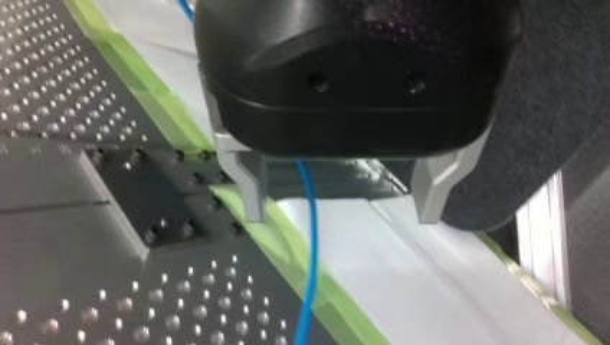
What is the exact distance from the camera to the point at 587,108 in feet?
1.713

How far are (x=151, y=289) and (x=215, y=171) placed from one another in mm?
156

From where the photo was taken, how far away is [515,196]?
590 mm

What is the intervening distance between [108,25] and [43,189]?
0.314m

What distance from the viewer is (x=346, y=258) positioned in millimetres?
407

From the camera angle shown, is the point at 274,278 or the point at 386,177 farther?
the point at 386,177

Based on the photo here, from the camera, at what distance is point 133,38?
1.723ft

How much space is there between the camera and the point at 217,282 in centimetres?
29.5

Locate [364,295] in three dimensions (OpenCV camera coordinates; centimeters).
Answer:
(4.7, 9.4, 37.6)

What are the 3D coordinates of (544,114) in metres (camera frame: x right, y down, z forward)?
(0.287, -0.088, 0.537)

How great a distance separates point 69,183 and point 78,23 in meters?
0.268

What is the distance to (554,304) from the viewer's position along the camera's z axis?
0.636 m

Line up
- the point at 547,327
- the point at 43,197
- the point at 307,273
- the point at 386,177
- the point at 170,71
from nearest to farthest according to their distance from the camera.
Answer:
the point at 43,197 → the point at 307,273 → the point at 170,71 → the point at 547,327 → the point at 386,177

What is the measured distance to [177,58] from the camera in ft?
1.819

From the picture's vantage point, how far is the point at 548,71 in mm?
519

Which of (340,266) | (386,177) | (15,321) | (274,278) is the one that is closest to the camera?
(15,321)

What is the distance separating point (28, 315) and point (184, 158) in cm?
19.8

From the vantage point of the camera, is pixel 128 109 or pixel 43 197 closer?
pixel 43 197

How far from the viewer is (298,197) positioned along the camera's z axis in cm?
44.6

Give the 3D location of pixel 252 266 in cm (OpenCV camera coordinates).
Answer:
(-4.3, 6.0, 32.5)

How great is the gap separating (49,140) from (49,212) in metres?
0.074

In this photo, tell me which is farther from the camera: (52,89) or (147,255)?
(52,89)

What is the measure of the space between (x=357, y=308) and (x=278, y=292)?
0.249ft
